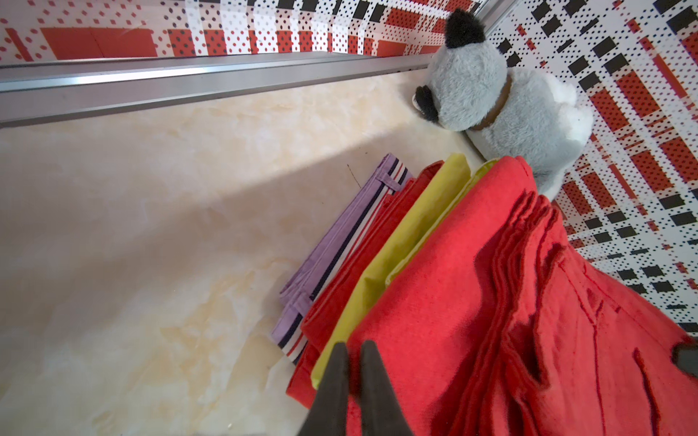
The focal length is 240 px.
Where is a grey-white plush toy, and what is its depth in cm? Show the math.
Position in the image: (517, 111)
Edges: (434, 56), (580, 154)
Apparent size = sqrt((580 - 434)^2 + (154 - 56)^2) = 176 px
Real size: about 22.9 cm
Depth = focal length * real size / apparent size = 240 * 22.9 / 176 = 31.2 cm
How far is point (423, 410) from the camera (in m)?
0.11
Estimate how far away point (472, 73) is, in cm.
31.2
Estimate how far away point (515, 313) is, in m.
0.14
